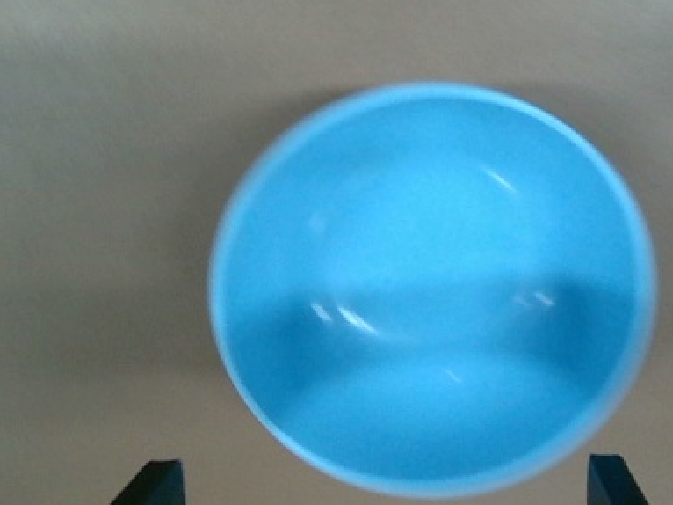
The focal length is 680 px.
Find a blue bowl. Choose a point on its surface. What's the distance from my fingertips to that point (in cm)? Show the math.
Where the fingertips would meet: pixel (389, 471), depth ≈ 16.4 cm
Blue bowl: pixel (433, 289), depth ≈ 26.5 cm
Ahead = object depth - fingertip depth = 26.5 - 16.4 = 10.1 cm
Right of the fingertips ≈ 1.1 cm
Down from the fingertips ≈ -3.3 cm
Total distance = √(ahead² + right² + down²) = √(10.1² + 1.1² + (-3.3)²) = 10.7 cm
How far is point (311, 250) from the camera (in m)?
0.248
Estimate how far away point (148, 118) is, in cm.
24.6
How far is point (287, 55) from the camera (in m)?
0.243
